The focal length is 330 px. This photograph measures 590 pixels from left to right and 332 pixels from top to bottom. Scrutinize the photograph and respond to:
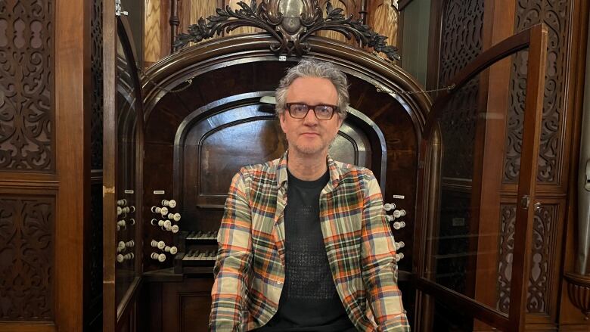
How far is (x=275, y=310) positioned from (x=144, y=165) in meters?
1.36

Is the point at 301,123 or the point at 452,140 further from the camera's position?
the point at 452,140

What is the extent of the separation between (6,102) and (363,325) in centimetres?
168

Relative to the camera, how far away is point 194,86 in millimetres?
2070

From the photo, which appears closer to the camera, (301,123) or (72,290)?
(301,123)

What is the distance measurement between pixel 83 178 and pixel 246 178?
70cm

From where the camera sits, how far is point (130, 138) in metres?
1.61

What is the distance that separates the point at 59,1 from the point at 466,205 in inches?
81.5

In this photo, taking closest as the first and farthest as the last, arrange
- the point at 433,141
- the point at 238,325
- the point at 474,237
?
1. the point at 238,325
2. the point at 474,237
3. the point at 433,141

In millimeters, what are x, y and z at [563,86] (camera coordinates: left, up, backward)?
(-1442, 427, -1770)

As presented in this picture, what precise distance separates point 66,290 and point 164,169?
904 mm

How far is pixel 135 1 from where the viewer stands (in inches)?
84.8

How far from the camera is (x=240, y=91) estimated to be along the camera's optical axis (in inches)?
84.4

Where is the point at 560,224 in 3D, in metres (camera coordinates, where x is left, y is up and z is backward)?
(-1.45, -0.32, -1.79)

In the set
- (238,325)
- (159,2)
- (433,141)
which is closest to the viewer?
(238,325)

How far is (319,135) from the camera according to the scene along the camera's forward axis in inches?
44.9

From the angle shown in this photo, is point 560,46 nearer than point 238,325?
No

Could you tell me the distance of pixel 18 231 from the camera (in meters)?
1.40

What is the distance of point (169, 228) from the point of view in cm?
204

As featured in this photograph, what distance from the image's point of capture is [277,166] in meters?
1.26

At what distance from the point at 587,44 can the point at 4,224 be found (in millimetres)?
2941

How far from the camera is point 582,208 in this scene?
1.72 meters

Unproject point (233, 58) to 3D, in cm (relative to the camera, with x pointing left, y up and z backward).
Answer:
(35, 62, -189)
